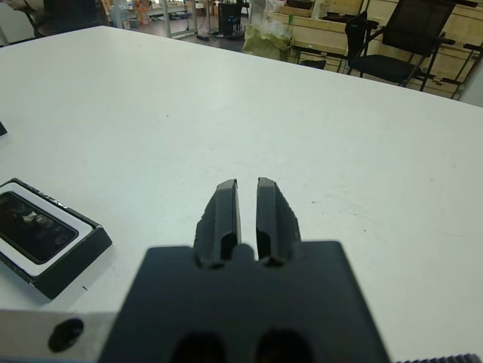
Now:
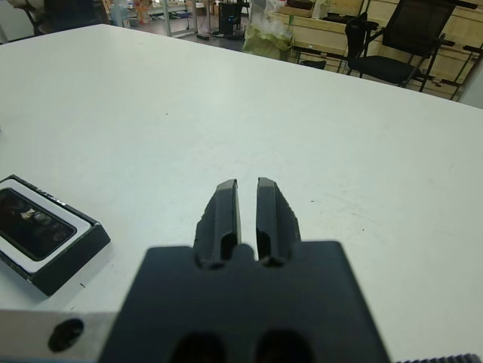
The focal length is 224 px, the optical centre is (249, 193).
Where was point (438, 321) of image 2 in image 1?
[439, 322]
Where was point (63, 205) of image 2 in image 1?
[65, 208]
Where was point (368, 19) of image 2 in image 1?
[368, 18]
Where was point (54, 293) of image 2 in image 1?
[57, 297]
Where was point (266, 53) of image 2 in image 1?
[266, 53]
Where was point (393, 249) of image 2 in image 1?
[394, 249]
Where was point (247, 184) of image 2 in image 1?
[247, 184]
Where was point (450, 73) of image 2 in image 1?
[451, 72]
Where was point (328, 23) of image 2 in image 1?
[328, 22]
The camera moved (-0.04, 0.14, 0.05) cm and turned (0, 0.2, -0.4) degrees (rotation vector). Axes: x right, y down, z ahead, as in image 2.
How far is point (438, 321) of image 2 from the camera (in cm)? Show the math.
Same point in image 1: (439, 322)
Lens distortion: too large to triangulate
Depth by eye ≈ 14.2 cm
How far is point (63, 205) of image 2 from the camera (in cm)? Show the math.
Same point in image 1: (65, 208)
Lens distortion: small
Corrected for the turn = (65, 208) rotated by (0, -0.2, 0.4) degrees = (64, 207)
Parallax in y = 207 - 205 = 2 px, too small to triangulate
Depth by eye ≈ 16.2 cm
